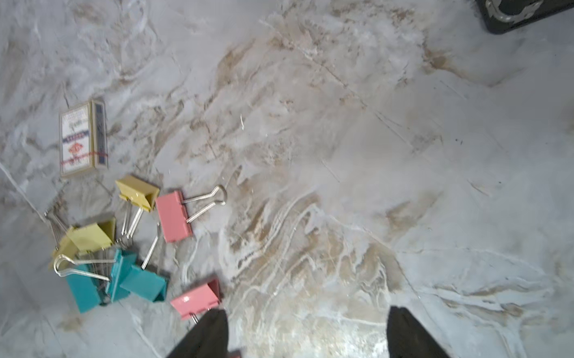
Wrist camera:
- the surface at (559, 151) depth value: 21 cm.
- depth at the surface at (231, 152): 32 cm.
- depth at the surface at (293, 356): 28 cm.
